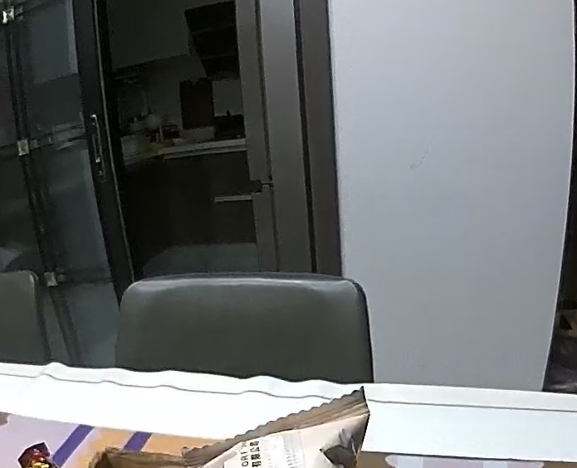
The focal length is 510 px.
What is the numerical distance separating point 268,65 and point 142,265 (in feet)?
2.689

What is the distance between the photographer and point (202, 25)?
11.043 feet

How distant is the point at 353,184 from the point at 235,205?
88.75 inches

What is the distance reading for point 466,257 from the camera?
1.276m

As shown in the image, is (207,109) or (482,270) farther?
(207,109)

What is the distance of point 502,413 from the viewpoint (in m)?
0.515

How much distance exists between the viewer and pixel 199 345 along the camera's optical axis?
690 mm

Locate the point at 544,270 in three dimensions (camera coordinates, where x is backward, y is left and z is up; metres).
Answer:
(-1.230, -0.665, -0.067)

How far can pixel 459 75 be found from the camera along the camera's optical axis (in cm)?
115.8

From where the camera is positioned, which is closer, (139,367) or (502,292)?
(139,367)

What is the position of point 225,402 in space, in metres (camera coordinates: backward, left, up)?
(-0.593, 0.078, -0.200)

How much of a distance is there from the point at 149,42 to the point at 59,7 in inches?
83.52

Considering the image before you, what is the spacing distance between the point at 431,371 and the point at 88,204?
1238 millimetres

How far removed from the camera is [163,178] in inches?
140.45

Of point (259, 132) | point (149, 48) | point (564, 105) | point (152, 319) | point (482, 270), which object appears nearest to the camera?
point (152, 319)

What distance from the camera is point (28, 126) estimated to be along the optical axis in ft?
5.368

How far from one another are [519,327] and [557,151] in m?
0.495

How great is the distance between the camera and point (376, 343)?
1.407 meters

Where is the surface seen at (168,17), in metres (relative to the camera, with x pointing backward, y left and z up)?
(-3.386, 0.853, 1.601)

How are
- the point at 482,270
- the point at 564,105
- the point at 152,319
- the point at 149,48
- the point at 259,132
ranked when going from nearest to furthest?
the point at 152,319
the point at 564,105
the point at 482,270
the point at 259,132
the point at 149,48

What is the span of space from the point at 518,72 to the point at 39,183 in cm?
153.6

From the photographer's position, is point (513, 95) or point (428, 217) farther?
point (428, 217)

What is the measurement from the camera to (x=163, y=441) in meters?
0.526
